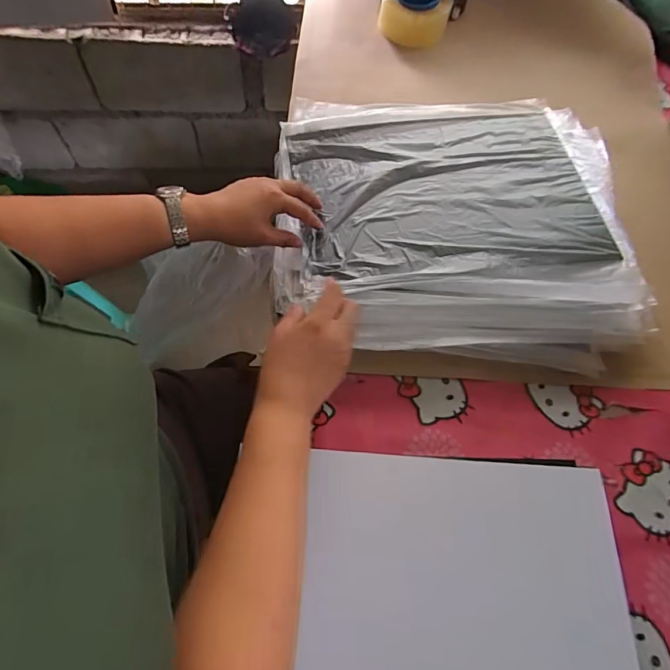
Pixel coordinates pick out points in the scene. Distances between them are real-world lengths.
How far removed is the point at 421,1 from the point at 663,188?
1.634ft

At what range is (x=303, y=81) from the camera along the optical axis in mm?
719

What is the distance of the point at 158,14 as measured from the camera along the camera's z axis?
98.4 centimetres

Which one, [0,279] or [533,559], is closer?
[0,279]

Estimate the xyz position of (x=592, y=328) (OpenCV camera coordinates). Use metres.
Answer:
(0.299, -0.009, 0.524)

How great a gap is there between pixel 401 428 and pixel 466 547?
155 millimetres

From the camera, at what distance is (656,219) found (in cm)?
65.4

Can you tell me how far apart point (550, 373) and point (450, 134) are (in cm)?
34.2

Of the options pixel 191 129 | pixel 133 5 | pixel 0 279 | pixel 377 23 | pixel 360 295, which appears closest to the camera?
pixel 0 279

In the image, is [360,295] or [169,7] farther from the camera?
[169,7]

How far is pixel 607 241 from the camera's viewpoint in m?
0.545

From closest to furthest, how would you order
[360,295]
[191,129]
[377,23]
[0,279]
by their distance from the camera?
[0,279], [360,295], [377,23], [191,129]

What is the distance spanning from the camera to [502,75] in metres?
0.735

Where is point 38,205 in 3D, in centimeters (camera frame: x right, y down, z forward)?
(-27.2, -11.9, 37.6)

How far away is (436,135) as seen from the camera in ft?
1.941

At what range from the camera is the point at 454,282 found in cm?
50.0

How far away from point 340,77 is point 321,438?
60.0 cm

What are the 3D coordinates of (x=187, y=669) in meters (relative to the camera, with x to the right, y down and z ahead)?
(-0.083, 0.186, 0.250)

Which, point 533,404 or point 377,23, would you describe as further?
point 377,23

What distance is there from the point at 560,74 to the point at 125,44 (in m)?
0.972

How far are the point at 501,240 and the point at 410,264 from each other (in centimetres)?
11.8

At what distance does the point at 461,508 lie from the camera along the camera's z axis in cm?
54.4

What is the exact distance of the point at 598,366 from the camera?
0.533m
